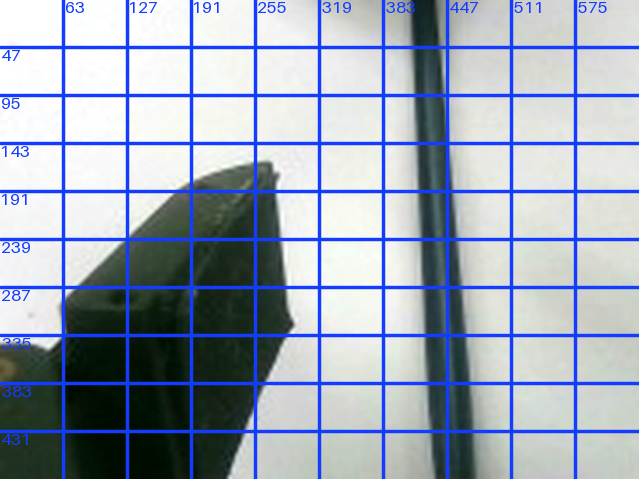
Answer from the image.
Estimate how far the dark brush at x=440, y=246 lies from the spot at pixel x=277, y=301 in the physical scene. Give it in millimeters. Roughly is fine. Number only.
53
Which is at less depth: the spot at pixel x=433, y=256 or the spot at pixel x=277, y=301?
spot at pixel x=277, y=301
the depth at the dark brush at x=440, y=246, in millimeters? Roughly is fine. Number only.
148
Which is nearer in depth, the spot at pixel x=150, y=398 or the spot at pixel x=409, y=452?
spot at pixel x=150, y=398
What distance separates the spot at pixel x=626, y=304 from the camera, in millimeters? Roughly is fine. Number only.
139
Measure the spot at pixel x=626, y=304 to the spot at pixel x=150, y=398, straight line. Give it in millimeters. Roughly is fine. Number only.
99
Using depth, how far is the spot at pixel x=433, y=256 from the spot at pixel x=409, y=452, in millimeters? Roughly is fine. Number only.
38
